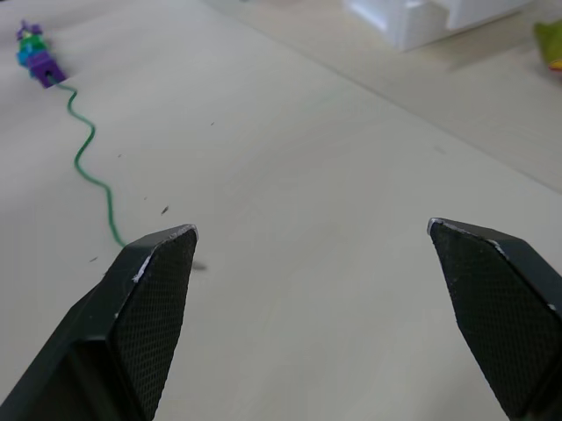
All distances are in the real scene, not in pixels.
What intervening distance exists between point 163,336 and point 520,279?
0.07 metres

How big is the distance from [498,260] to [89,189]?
0.30 metres

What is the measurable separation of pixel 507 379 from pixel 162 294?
7.3 cm

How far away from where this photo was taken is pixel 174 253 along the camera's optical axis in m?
0.08

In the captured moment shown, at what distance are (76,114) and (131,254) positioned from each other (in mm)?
352

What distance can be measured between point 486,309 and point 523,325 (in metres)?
0.01

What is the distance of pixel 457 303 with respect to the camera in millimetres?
89

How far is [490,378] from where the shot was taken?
74mm

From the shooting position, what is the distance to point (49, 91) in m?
0.40

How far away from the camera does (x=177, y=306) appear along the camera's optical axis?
8.5 centimetres

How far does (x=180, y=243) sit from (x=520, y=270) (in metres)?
0.08

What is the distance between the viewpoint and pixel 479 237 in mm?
77

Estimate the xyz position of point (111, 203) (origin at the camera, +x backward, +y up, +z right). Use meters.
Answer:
(-0.271, 0.004, -0.134)

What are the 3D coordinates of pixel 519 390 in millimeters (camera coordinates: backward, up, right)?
(-65, -35, 46)

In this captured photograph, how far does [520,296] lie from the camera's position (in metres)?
0.06

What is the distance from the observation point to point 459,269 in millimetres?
87

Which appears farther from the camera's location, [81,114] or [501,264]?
[81,114]

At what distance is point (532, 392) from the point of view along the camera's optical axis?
0.06 m

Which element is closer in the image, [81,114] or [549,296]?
[549,296]

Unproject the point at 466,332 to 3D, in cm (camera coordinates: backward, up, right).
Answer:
(-8.4, -3.1, 4.6)

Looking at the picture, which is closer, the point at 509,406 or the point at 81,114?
the point at 509,406
